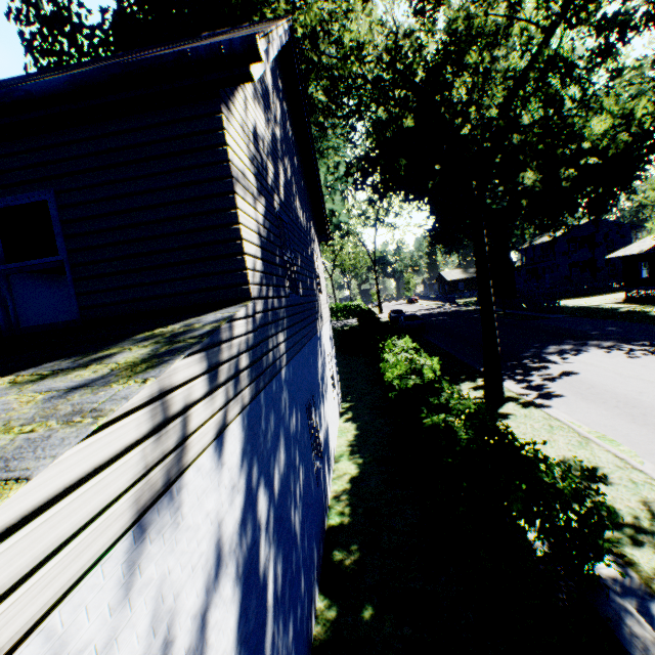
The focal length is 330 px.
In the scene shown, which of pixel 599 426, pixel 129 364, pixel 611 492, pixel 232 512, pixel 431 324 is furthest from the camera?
pixel 431 324

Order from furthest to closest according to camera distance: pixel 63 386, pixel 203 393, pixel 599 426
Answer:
pixel 599 426, pixel 203 393, pixel 63 386

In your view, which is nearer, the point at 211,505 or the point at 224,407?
the point at 211,505

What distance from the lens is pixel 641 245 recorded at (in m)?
33.1

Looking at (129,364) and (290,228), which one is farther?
(290,228)

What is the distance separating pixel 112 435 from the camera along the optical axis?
1.44m

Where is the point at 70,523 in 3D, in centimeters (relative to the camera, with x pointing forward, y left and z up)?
(120, 94, -72)

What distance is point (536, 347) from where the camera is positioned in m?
18.4

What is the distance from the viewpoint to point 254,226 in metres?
4.14

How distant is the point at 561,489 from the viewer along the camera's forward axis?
3488 millimetres

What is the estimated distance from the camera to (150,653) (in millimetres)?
1501

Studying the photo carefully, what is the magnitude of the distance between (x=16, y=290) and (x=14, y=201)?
992 centimetres

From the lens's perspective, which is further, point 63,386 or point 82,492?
point 63,386

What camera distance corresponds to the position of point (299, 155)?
33.9ft

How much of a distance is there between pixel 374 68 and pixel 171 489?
1258 centimetres

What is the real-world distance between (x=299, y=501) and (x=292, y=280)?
3.98 metres

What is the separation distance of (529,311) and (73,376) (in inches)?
1520

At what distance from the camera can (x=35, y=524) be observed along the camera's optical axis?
1078 mm

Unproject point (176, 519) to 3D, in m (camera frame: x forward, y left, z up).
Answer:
(1.82, 0.84, -1.06)

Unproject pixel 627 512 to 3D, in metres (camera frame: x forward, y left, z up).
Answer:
(5.57, -5.11, -3.14)

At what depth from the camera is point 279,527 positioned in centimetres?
358

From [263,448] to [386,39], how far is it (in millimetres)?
10921

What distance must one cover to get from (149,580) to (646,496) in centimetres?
805
